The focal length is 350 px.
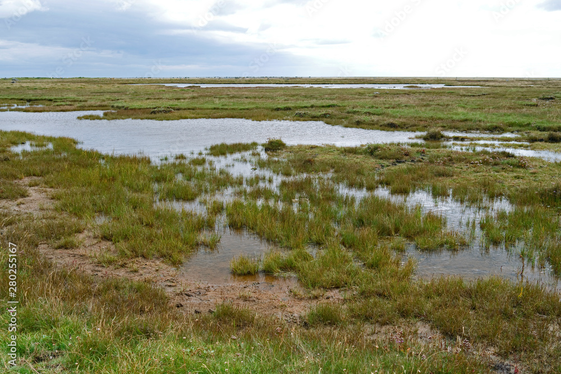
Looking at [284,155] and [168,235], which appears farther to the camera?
[284,155]

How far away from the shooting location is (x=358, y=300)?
629 centimetres

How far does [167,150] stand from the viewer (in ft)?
70.4

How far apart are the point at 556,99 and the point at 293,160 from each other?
45.5m

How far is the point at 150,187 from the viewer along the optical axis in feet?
43.7

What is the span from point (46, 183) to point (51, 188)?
0.63 meters

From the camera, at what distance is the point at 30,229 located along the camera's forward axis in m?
8.92

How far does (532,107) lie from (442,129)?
1661cm

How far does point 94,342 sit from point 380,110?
38924 millimetres

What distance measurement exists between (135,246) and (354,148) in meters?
14.8

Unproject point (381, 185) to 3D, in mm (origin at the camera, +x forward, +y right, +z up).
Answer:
(14172, 4081, 45)

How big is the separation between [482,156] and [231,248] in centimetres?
1473

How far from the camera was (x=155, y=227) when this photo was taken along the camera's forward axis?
378 inches

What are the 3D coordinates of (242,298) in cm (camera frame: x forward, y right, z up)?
(658, -71, -209)

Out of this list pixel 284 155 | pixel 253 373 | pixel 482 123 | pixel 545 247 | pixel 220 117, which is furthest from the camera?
pixel 220 117

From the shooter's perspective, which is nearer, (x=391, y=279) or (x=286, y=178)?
(x=391, y=279)

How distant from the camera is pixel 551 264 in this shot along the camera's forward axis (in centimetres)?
752

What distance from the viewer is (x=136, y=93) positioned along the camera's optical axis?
6606cm

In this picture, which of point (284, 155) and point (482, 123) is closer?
point (284, 155)

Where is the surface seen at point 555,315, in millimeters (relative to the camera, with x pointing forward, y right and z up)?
(5555, 4338, -2038)

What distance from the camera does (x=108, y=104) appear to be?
49.7m

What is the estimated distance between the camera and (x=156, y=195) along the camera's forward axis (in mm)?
12938

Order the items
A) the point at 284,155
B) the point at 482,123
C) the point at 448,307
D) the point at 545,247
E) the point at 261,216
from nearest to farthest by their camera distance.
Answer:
the point at 448,307, the point at 545,247, the point at 261,216, the point at 284,155, the point at 482,123
